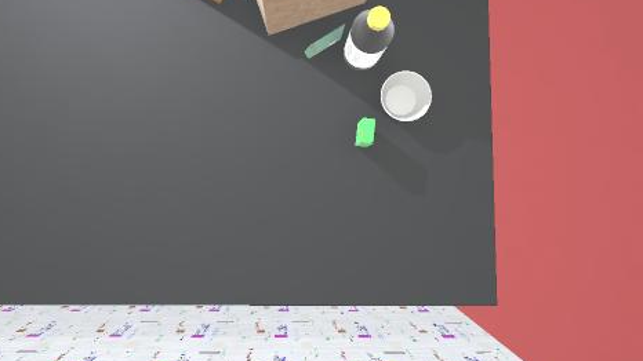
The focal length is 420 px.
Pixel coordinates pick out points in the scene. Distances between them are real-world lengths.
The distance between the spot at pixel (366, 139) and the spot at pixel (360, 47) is 14 centimeters.
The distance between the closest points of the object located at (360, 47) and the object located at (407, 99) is 4 centimeters.
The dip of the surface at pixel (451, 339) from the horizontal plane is 90°.
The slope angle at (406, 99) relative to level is 0°.
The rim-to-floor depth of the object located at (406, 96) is 4 centimeters.
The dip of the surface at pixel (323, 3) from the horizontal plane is 90°.
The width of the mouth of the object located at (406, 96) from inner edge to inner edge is 8 centimeters.
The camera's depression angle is 87°.
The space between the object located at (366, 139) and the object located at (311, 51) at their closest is 14 centimeters.
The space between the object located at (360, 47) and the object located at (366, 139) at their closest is 9 centimeters.
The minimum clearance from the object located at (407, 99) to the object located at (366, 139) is 3 centimeters.
